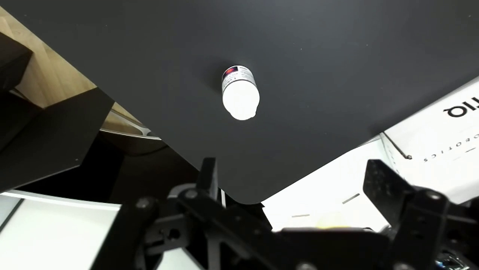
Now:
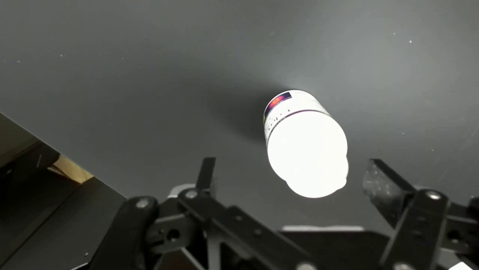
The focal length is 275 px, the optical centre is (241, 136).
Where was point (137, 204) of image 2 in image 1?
on the gripper
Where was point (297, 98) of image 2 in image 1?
[240, 71]
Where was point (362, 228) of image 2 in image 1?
[269, 146]
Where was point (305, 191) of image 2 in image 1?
[237, 116]
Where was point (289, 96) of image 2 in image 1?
[236, 69]
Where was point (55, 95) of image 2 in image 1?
[98, 48]
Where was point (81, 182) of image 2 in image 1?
[43, 107]
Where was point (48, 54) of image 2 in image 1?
[98, 24]
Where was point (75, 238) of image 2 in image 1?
[58, 150]
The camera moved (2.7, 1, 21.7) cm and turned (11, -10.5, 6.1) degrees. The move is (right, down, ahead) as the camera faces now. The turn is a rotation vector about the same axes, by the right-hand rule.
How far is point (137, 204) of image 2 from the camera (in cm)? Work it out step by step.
Match in image 1: it moves with the camera, so can't triangulate
Depth ~ 10.4 cm
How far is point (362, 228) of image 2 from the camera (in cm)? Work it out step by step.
Match in image 1: (269, 146)
Lens distortion: small
With the camera's turn undone = (269, 146) rotated by (-11, 10.5, -6.1) degrees = (327, 195)
Parallax in x = 327 - 362 = -35 px
Pixels from centre = 327 - 241 = 86 px
Depth = (focal length * move right - pixels from centre * move ahead) / parallax = (275 * 2.7 - 86 * 21.7) / (-35) = (742.5 - 1866.2) / (-35) = -1123.7 / (-35) = 32.1 cm
